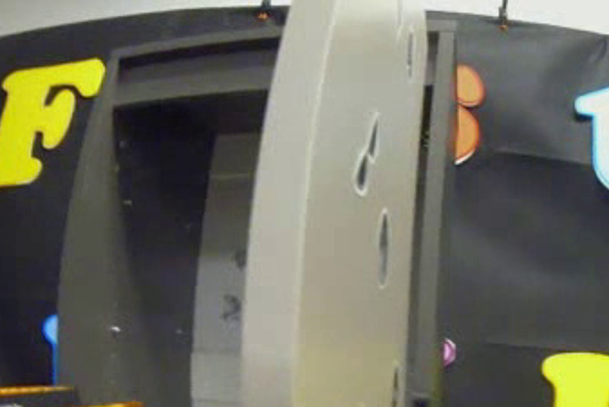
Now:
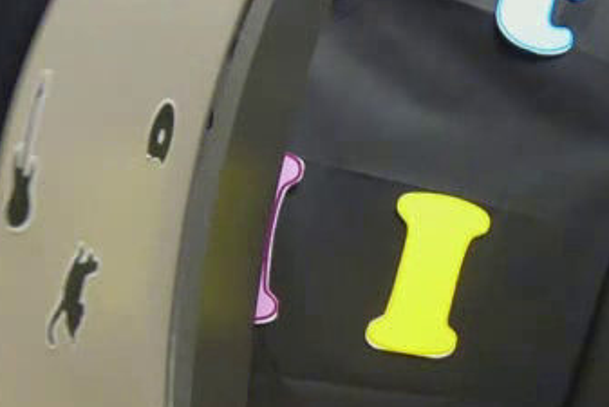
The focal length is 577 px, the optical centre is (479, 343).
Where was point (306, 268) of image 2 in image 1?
out of view
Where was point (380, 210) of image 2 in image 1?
[528, 376]
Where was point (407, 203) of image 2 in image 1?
[551, 365]
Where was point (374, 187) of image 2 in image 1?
[520, 355]
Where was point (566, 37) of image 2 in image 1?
out of view
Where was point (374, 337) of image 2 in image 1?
out of view
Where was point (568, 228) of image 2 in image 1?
out of view
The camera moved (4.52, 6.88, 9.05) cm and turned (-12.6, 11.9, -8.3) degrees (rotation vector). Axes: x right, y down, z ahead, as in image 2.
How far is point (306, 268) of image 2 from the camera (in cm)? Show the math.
In image 1: out of view, so can't triangulate
Depth ~ 85.3 cm
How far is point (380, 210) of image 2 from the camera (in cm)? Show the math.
In image 1: (528, 376)
Lens distortion: too large to triangulate
Depth ~ 87.2 cm
